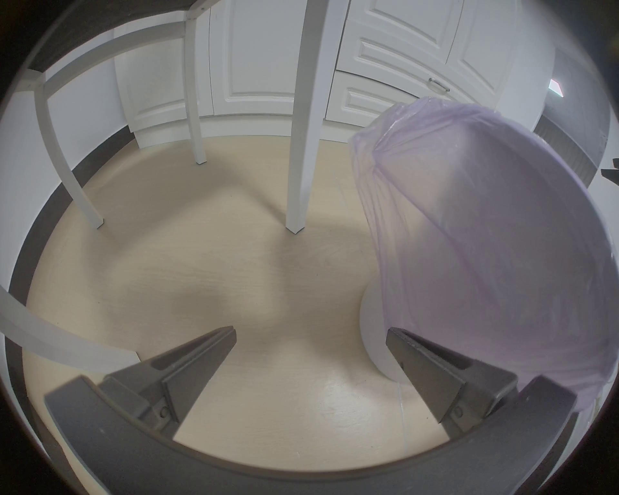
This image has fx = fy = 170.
Measured in 3D, the distance from pixel column 254, row 193 to pixel column 183, row 370 is 34 cm.
Measured in 3D, the distance from pixel column 202, row 237 to pixel column 214, row 354 is 24 cm.
Measured in 3D, the distance from pixel column 318, row 256 to pixel column 297, row 187 is 11 cm.
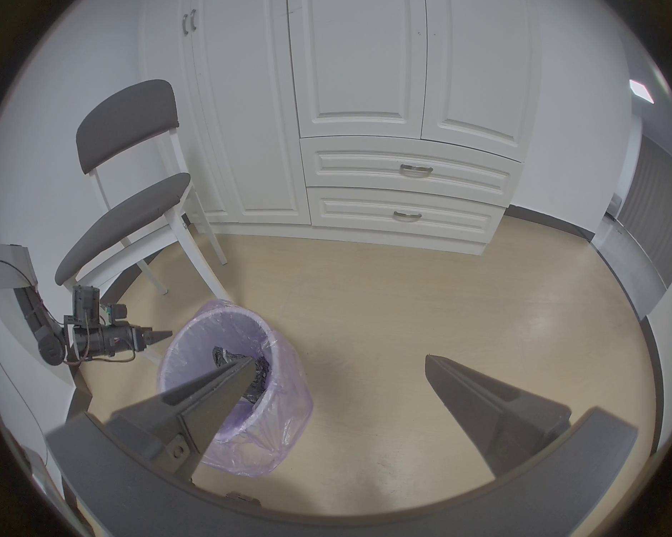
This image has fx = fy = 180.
Measured in 3D, the distance from pixel column 356, row 201 to pixel column 393, row 240 is 24 cm.
Measured in 3D, the distance from pixel column 373, row 378 to pixel column 276, row 221 is 75 cm.
Measured in 3D, the distance from pixel column 413, row 129 to pixel column 192, row 187 is 75 cm.
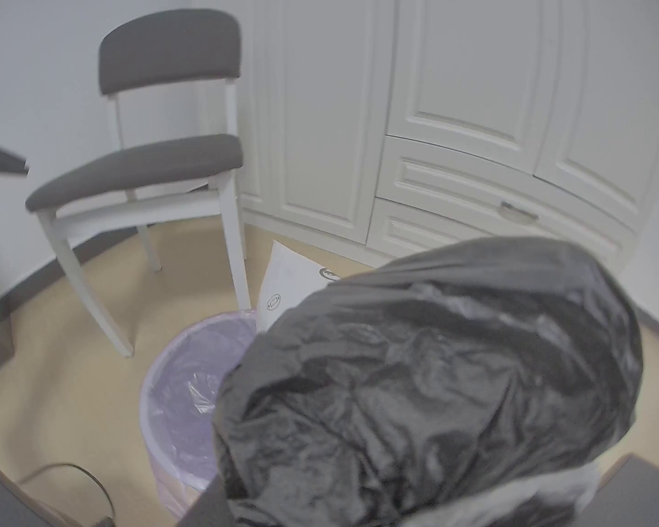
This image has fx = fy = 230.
Measured in 3D, the distance from pixel column 223, row 309 to pixel column 234, row 331 is 36 cm.
Measured in 3D, the distance from pixel column 269, row 231 to pixel column 149, row 397 is 87 cm.
Measured in 3D, the distance from pixel column 386, row 211 to pixel column 141, row 277 is 87 cm.
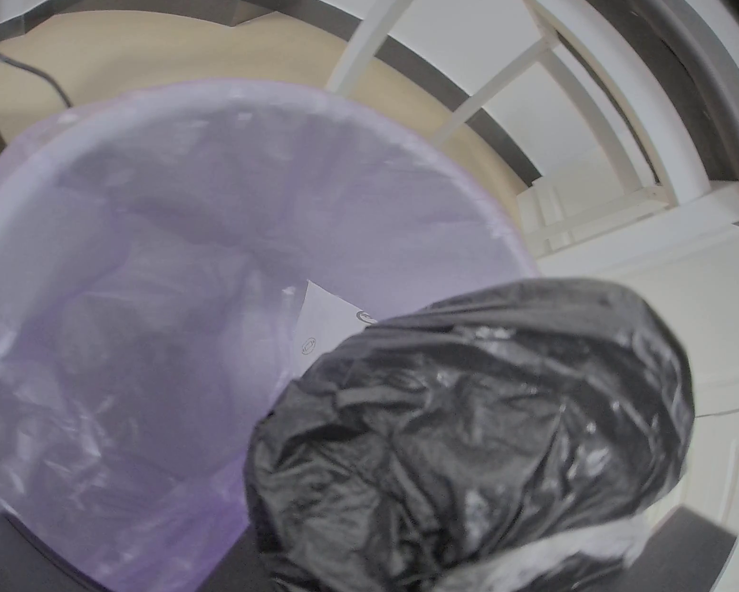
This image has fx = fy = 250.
Measured in 3D, the distance from pixel column 412, row 107 to pixel column 499, row 164 is 48 cm.
Measured in 3D, the distance from pixel column 500, row 151 to pixel column 386, row 96 is 58 cm.
Measured in 3D, the distance from pixel column 451, row 179 to pixel column 464, row 198 is 1 cm.
